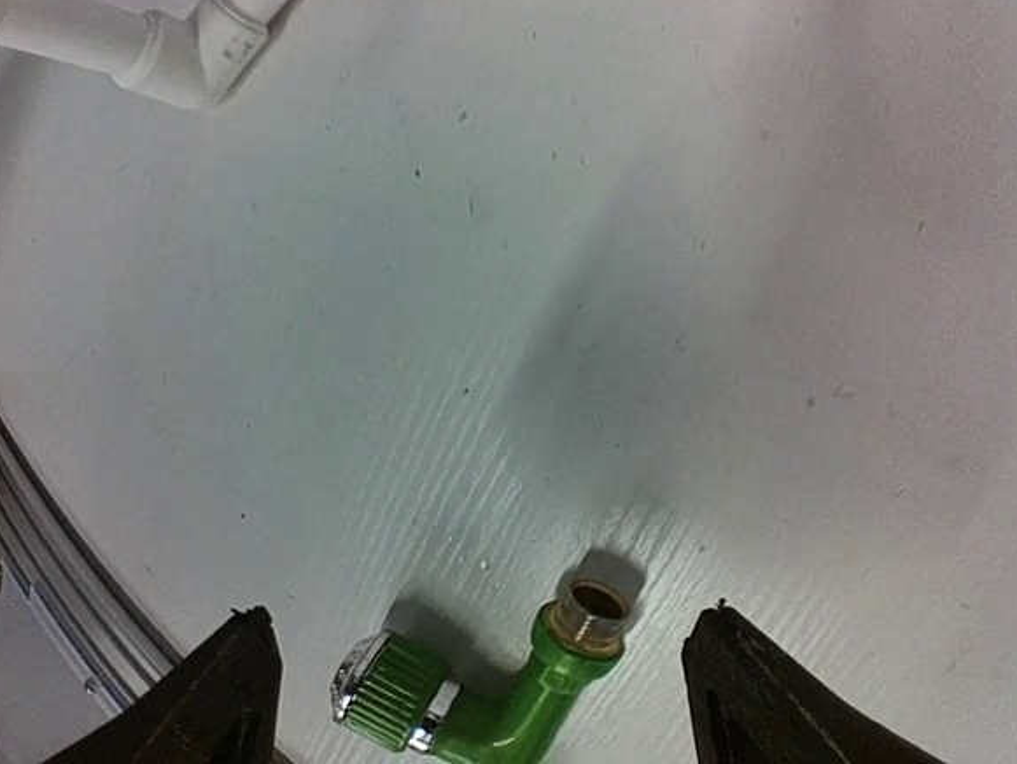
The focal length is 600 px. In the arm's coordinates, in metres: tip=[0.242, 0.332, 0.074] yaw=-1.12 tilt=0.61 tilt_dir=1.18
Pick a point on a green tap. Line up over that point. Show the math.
Green tap: pixel (512, 707)
Where the gripper would land: (607, 516)
Gap right in the picture ≈ -0.021 m
Gap up in the picture ≈ -0.059 m
Picture right, in the arm's axes = (cos(yaw), sin(yaw)) = (cos(-1.12), sin(-1.12)) = (0.436, -0.900)
Picture up, in the arm's axes = (-sin(yaw), cos(yaw)) = (0.900, 0.436)
Move = gap right · picture right + gap up · picture up = -0.021 · (0.436, -0.900) + (-0.059) · (0.900, 0.436) = (-0.062, -0.007) m
Goal = tip + move = (0.242, 0.332) + (-0.062, -0.007) = (0.180, 0.325) m
Length of the move = √((-0.062)² + (-0.007)²) = 0.062 m
Lined up before the move (within 0.02 m)? 0.062 ≥ 0.02, so no
